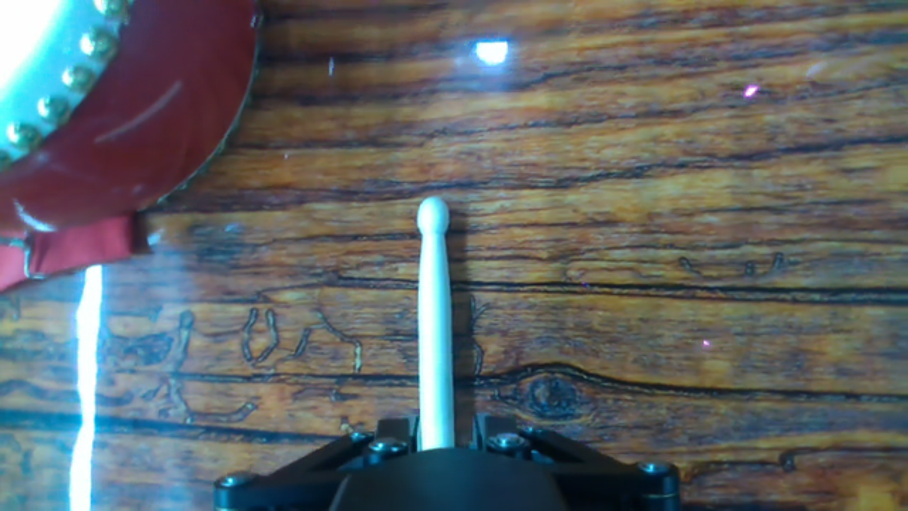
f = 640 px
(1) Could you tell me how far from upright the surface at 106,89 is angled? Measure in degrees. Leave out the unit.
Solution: 5
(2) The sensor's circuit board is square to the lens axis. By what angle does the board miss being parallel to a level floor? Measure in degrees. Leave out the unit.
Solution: 8
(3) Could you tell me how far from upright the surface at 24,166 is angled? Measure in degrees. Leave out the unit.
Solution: 13
